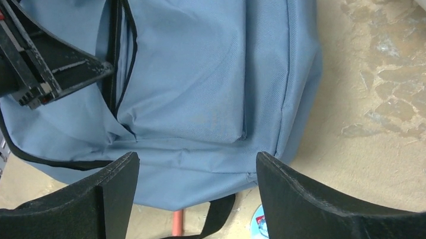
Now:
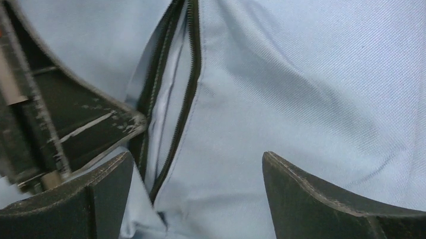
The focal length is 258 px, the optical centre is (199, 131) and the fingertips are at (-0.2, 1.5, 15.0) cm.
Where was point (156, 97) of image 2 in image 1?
[118, 54]
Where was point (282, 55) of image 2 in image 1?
[167, 1]
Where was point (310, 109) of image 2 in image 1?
[189, 30]
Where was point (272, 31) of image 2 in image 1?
out of view
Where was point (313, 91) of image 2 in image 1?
[187, 17]
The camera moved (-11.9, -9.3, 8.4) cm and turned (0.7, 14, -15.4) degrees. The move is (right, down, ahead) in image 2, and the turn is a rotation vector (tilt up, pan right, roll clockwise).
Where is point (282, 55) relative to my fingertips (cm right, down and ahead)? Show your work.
In image 1: (167, 1)
Lens distortion: small
Without the rotation = (167, 1) rotated by (-0.7, -14, 15.4) degrees = (139, -13)
Shift in x = 139 - 282 = -143 px
Pixels from centre = 139 - 199 = -60 px
Depth = (focal length * move right - pixels from centre * move ahead) / shift = (258 * (-11.9) - (-60) * 8.4) / (-143) = (-3070.2 - (-504)) / (-143) = -2566.2 / (-143) = 17.9 cm
Right of the camera = (x - centre x) * depth / focal length = (282 - 199) * 17.9 / 258 = 5.8 cm
Down from the camera = (y - centre y) * depth / focal length = (55 - 131) * 17.9 / 258 = -5.3 cm
From the fingertips = (right, down, depth) - fingertips = (5.8, -5.3, 17.9) - (-0.2, 1.5, 15.0) = (6.0, -6.8, 2.9) cm
Between the fingers? no
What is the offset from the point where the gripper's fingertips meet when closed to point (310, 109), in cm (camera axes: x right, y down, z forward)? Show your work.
In image 1: (189, 30)
Lens distortion: small
Without the rotation = (189, 30) rotated by (-0.7, -14, 15.4) degrees = (153, 23)
Shift in x = 153 - 310 = -157 px
Pixels from centre = 153 - 199 = -46 px
Depth = (focal length * move right - pixels from centre * move ahead) / shift = (258 * (-11.9) - (-46) * 8.4) / (-157) = (-3070.2 - (-386.4)) / (-157) = -2683.8 / (-157) = 17.1 cm
Right of the camera = (x - centre x) * depth / focal length = (310 - 199) * 17.1 / 258 = 7.4 cm
Down from the camera = (y - centre y) * depth / focal length = (109 - 131) * 17.1 / 258 = -1.5 cm
From the fingertips = (right, down, depth) - fingertips = (7.4, -1.5, 17.1) - (-0.2, 1.5, 15.0) = (7.6, -3.0, 2.1) cm
Between the fingers? no
